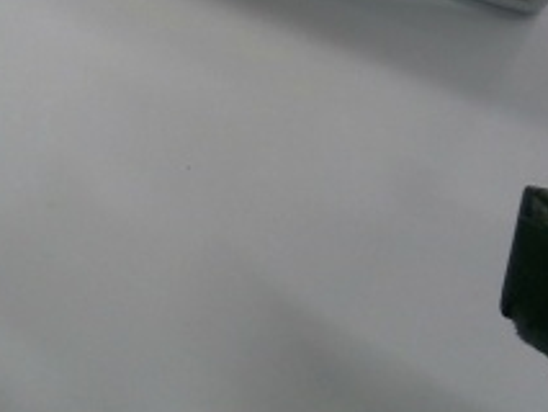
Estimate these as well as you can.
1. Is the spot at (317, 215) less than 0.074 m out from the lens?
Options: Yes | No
No
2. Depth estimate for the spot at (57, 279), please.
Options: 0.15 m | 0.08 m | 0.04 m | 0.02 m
0.15 m
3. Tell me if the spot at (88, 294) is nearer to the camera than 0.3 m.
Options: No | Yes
Yes
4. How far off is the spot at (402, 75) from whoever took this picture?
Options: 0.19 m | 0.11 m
0.19 m
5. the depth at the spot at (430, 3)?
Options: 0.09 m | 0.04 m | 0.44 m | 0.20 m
0.20 m
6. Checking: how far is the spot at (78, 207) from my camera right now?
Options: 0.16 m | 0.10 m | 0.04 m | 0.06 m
0.16 m
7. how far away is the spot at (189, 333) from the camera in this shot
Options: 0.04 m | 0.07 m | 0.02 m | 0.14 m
0.14 m
